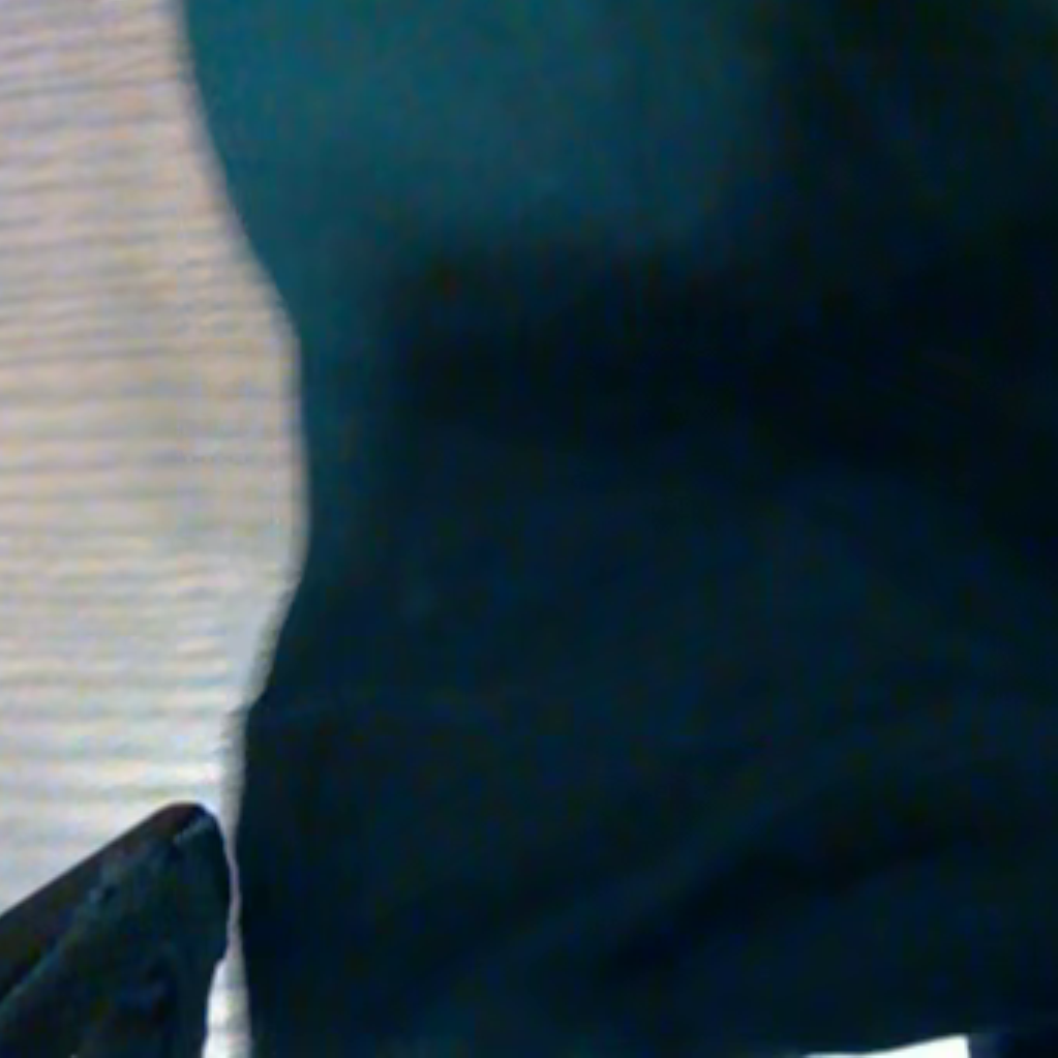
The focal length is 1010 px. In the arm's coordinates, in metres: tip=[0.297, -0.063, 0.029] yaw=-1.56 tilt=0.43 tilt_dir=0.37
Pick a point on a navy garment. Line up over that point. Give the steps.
Navy garment: pixel (916, 659)
Going straight down, the gripper lands at: (624, 736)
Offset right in the image ~ 0.038 m
Offset up in the image ~ 0.012 m
Image right, in the arm's axes = (cos(yaw), sin(yaw)) = (cos(-1.56), sin(-1.56)) = (0.011, -1.000)
Image up, in the arm's axes = (-sin(yaw), cos(yaw)) = (1.000, 0.011)
Move = offset right * image right + offset up * image up = 0.038 * (0.011, -1.000) + 0.012 * (1.000, 0.011) = (0.012, -0.038) m
Goal = tip + move = (0.297, -0.063) + (0.012, -0.038) = (0.309, -0.101) m
Length of the move = sqrt(0.012**2 + (-0.038)**2) = 0.040 m
Lined up to begin with (within 0.02 m)? 0.040 >= 0.02, so no
